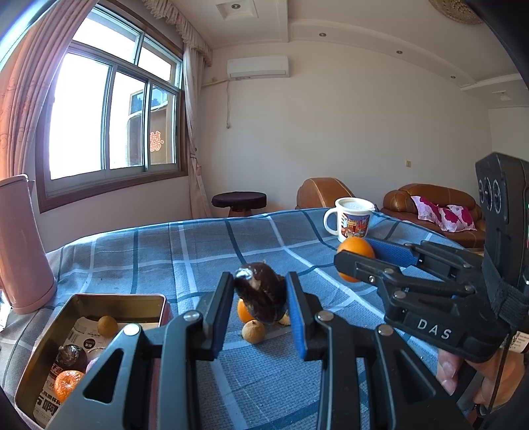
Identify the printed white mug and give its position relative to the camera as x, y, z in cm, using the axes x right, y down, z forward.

(21.0, -3.0, 41.2)

